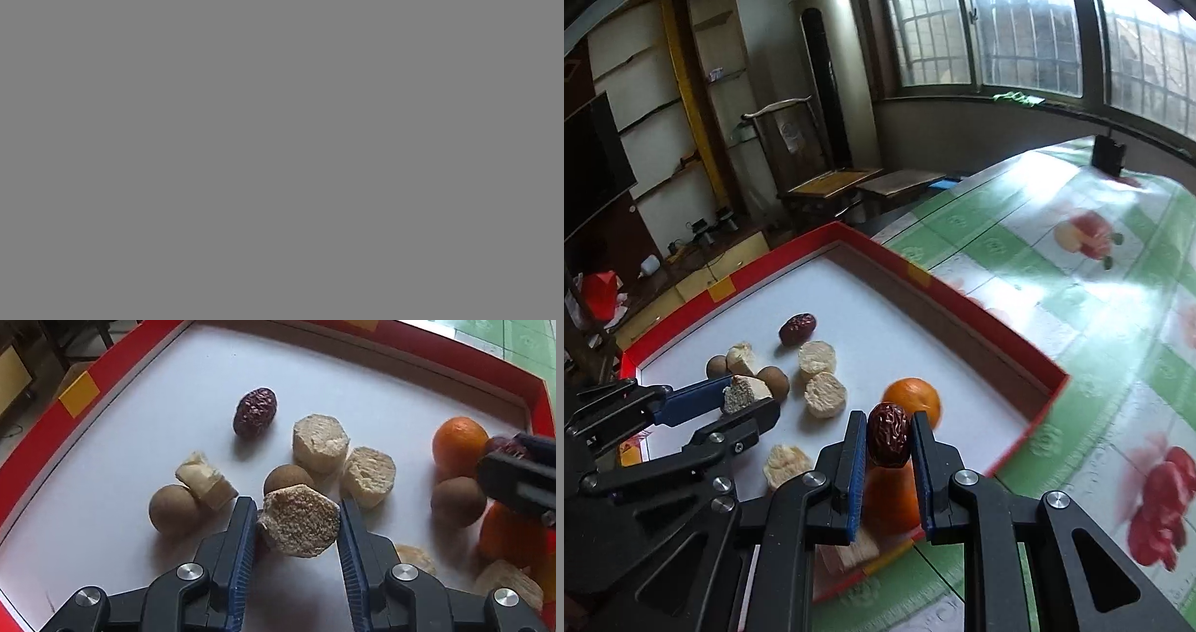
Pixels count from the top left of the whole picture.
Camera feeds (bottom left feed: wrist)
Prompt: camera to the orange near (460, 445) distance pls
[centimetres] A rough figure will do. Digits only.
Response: 15

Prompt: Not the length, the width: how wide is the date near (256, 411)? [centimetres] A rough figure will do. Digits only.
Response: 2

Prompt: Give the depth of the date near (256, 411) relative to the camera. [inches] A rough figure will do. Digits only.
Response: 7

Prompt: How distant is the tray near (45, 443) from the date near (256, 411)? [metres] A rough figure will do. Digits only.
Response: 0.12

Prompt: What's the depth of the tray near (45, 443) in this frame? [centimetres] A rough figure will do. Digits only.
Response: 16

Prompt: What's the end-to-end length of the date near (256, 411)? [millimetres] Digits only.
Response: 29

